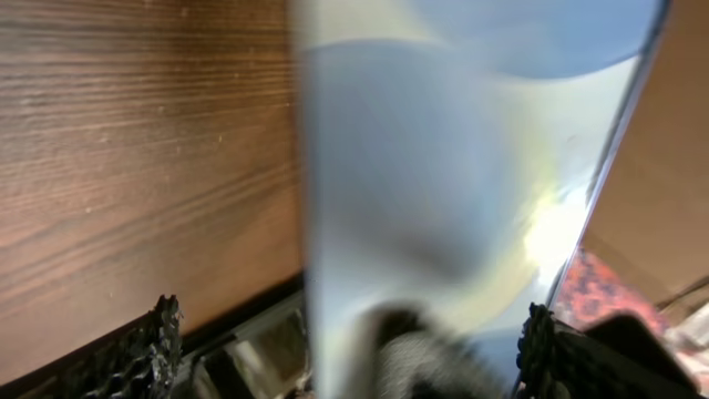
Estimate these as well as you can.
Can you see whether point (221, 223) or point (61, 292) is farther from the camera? point (221, 223)
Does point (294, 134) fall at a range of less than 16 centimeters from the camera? No
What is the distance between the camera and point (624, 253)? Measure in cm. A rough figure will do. 79
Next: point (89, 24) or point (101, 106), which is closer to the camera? point (89, 24)
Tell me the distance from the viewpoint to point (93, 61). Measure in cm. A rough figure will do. 13
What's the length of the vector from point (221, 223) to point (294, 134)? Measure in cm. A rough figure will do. 8
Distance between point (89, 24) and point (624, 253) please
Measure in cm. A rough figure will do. 98
